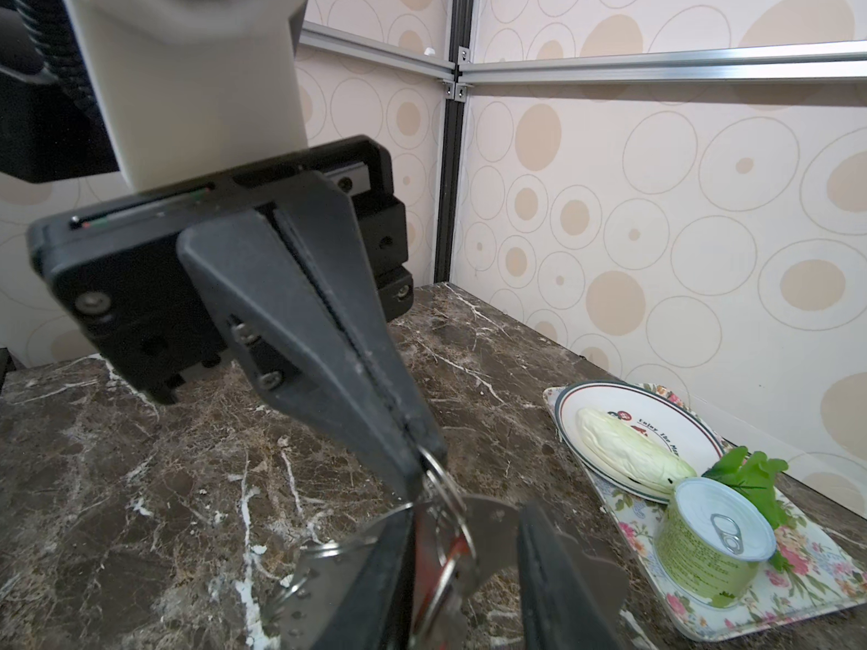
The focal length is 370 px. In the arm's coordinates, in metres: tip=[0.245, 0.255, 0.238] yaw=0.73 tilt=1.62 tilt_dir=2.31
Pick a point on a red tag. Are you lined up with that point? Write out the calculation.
Red tag: pixel (455, 547)
Going straight down, the gripper lands at: (461, 527)
Error right in the image ≈ -0.002 m
Error up in the image ≈ -0.006 m
Image right, in the arm's axes = (cos(yaw), sin(yaw)) = (cos(0.73), sin(0.73)) = (0.745, 0.667)
Image up, in the arm's axes = (-sin(yaw), cos(yaw)) = (-0.667, 0.745)
Move = error right × image right + error up × image up = -0.002 × (0.745, 0.667) + (-0.006) × (-0.667, 0.745) = (0.003, -0.006) m
Target = tip + move = (0.245, 0.255) + (0.003, -0.006) = (0.248, 0.249) m
Distance to move = √(0.003² + (-0.006)²) = 0.007 m
Lined up (within 0.02 m)? 0.007 < 0.02, so yes
